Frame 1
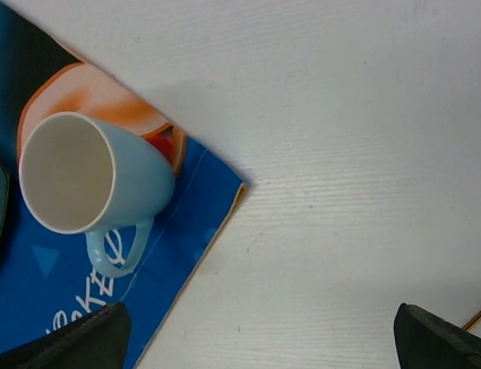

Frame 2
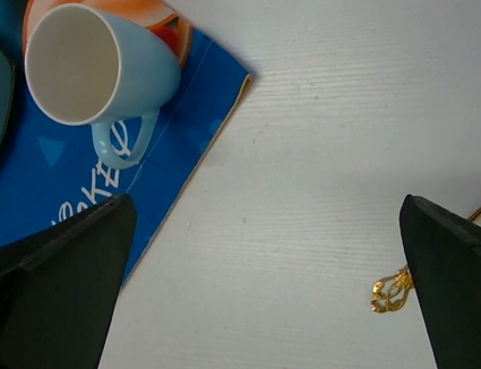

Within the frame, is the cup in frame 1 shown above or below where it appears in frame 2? below
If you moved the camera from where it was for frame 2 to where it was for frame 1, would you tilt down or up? up
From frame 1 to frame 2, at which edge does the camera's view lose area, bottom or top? top
